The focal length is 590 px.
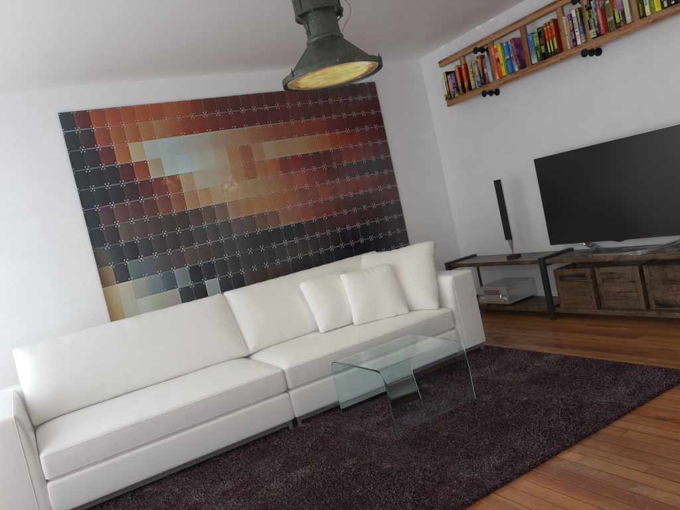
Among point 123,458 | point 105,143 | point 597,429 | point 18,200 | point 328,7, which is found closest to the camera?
point 597,429

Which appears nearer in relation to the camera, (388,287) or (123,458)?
(123,458)

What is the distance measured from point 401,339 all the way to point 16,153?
292cm

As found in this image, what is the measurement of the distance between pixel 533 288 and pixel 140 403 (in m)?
3.47

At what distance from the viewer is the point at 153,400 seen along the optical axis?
10.6 feet

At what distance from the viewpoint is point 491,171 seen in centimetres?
536

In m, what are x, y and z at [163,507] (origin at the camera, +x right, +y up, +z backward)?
(-0.83, -1.19, -2.78)

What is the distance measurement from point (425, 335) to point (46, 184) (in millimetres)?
2845

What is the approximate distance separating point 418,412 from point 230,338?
1394 mm

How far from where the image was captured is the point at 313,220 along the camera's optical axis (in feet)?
16.9

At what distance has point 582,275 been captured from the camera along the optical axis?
4.37 m

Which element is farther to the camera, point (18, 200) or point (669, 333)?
point (18, 200)

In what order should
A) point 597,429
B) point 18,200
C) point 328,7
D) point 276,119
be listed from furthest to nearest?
1. point 276,119
2. point 18,200
3. point 328,7
4. point 597,429

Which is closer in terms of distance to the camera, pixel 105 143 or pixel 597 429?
pixel 597 429

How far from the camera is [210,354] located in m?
3.76

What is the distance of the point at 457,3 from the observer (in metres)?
4.35

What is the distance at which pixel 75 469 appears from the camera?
9.40 ft

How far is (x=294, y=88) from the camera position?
3.42m

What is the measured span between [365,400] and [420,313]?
0.76 meters

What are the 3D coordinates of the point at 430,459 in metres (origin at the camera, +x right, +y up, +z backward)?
(0.41, -0.92, -2.66)

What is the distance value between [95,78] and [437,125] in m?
3.16

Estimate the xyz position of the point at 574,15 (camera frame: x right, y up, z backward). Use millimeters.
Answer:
(1645, 1683, -4140)

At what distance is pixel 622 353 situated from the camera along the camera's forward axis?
3535 mm
